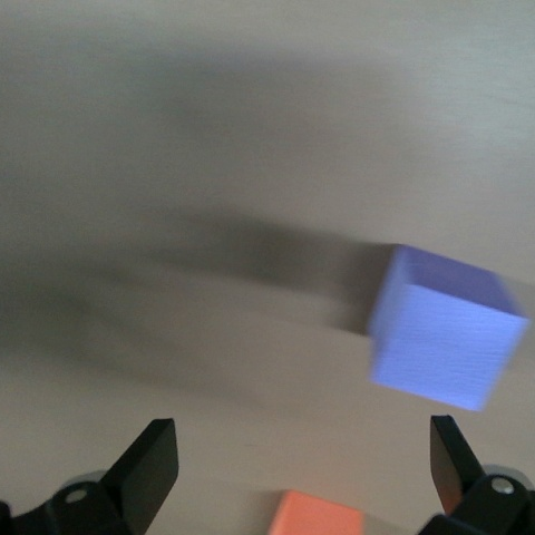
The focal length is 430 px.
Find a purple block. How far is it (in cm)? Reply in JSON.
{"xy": [447, 336], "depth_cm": 21.4}
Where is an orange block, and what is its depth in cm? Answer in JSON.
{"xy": [320, 516], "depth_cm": 34.0}
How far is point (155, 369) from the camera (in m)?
0.32
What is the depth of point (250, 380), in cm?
31.3
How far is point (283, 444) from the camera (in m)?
0.33
